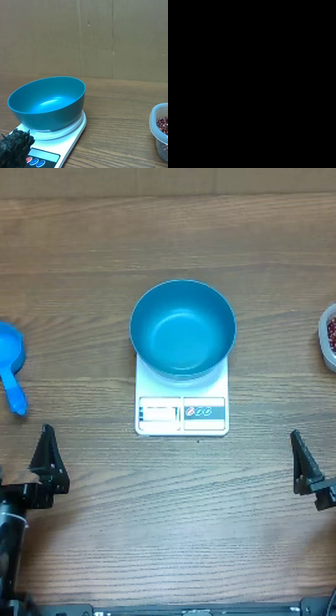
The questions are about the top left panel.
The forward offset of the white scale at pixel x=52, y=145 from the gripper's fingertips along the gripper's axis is 6.0 inches.
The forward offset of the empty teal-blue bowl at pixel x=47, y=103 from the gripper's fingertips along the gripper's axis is 10.8 inches.
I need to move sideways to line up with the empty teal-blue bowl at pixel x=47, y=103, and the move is 6.1 inches left.
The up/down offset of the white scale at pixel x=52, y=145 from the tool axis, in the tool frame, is 6.6 inches down.
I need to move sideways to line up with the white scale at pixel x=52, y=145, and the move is 4.2 inches left.
